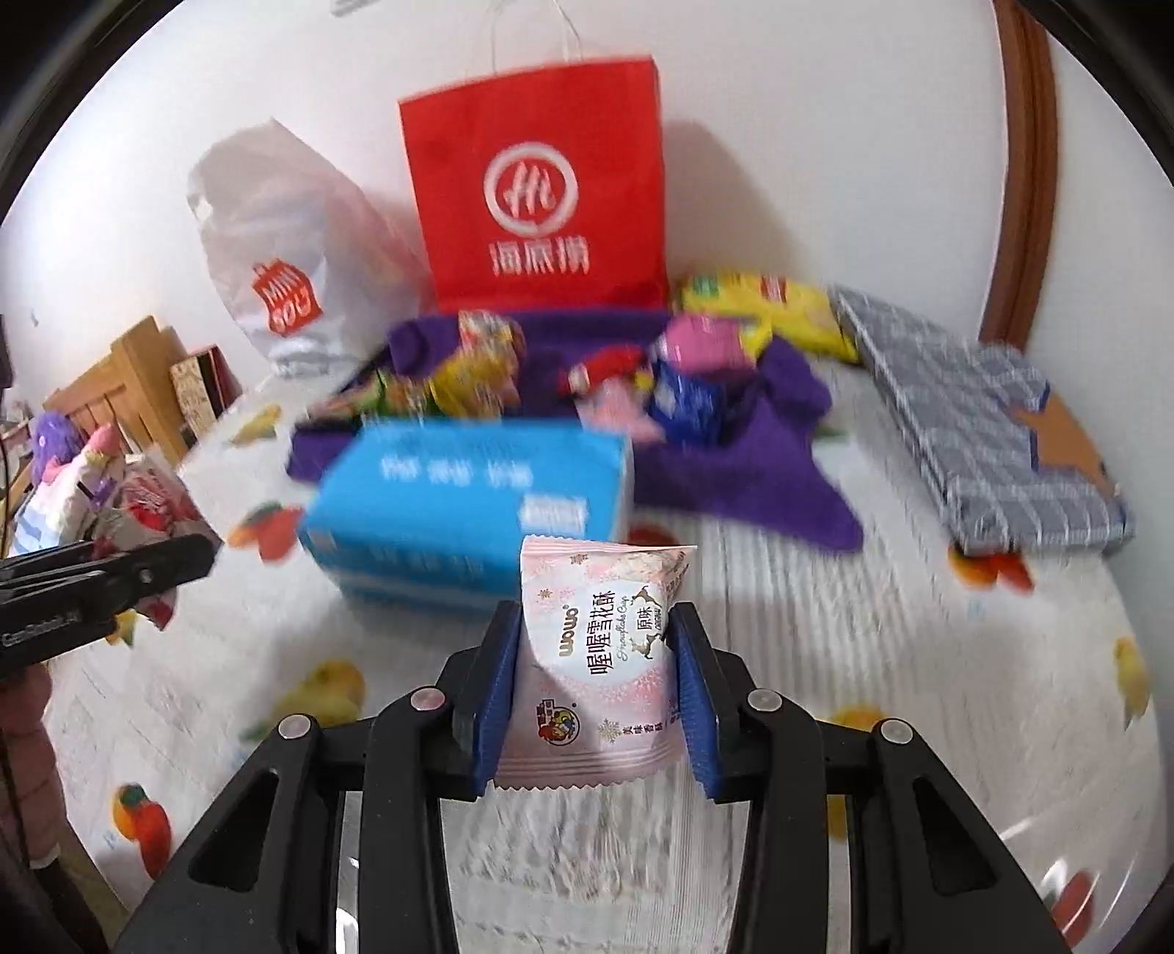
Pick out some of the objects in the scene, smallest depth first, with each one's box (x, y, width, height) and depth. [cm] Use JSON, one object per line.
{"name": "blue box", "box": [299, 420, 333, 189], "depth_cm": 18.4}
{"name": "purple cloth", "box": [289, 308, 574, 244], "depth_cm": 22.6}
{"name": "blue candy wrapper", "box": [647, 360, 79, 85], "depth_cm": 26.1}
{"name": "yellow snack bag", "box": [429, 349, 90, 71], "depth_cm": 26.6}
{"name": "pink candy packet", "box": [653, 313, 103, 72], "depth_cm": 27.3}
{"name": "red paper bag", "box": [401, 58, 267, 253], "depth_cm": 31.7}
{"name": "white plastic bag", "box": [188, 120, 240, 254], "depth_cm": 32.6}
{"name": "yellow snack bag", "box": [680, 270, 178, 93], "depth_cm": 37.9}

